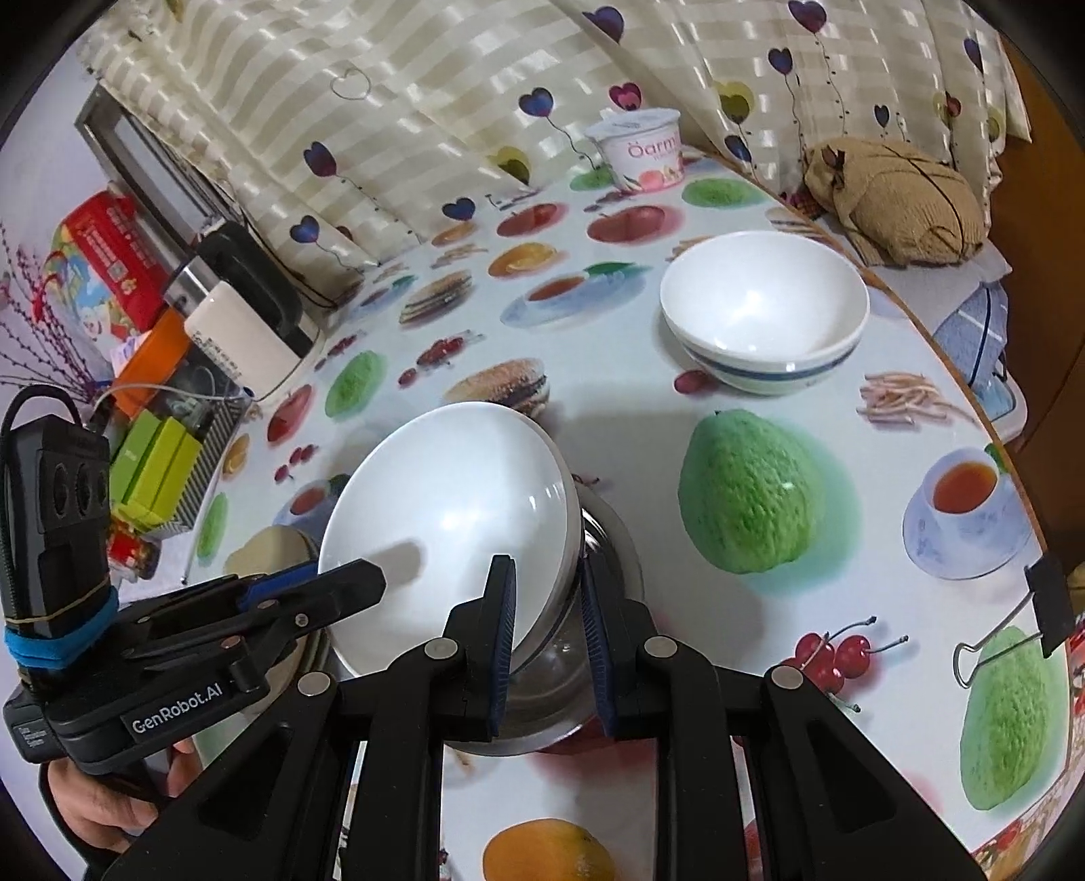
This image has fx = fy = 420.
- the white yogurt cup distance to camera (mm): 346
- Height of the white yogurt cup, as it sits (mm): 81
